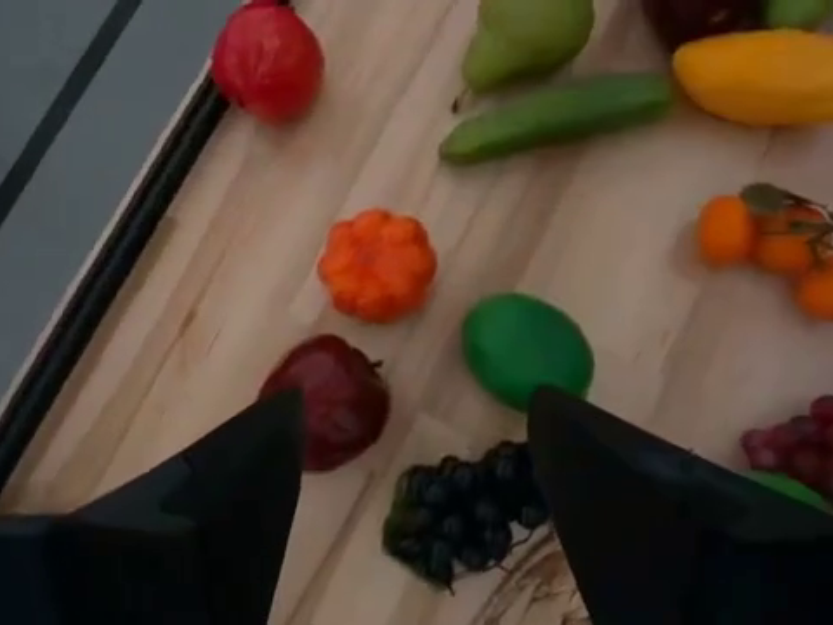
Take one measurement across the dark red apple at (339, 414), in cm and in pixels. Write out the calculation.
True size ≈ 7.5 cm
Endpoints: (298, 346), (362, 452)
Apparent size = √((362 − 298)² + (452 − 346)²) = 124 px
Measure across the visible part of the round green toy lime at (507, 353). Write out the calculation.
True size ≈ 7.0 cm
Endpoints: (467, 363), (582, 335)
Apparent size = √((582 − 467)² + (363 − 335)²) = 118 px
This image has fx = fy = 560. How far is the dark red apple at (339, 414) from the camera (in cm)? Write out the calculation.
Distance from the camera = focal length × true size ÷ apparent size = 560 × 7.5 ÷ 124 = 33.9 cm
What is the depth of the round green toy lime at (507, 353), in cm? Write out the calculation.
Distance from the camera = focal length × true size ÷ apparent size = 560 × 7.0 ÷ 118 = 33.2 cm
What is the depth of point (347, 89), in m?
0.450
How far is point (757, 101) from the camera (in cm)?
36.5
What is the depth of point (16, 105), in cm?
162.3
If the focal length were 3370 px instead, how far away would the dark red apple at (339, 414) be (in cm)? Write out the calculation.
Distance from the camera = focal length × true size ÷ apparent size = 3370 × 7.5 ÷ 124 = 203.8 cm
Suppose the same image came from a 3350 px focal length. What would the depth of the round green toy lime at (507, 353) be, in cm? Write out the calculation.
Distance from the camera = focal length × true size ÷ apparent size = 3350 × 7.0 ÷ 118 = 198.7 cm
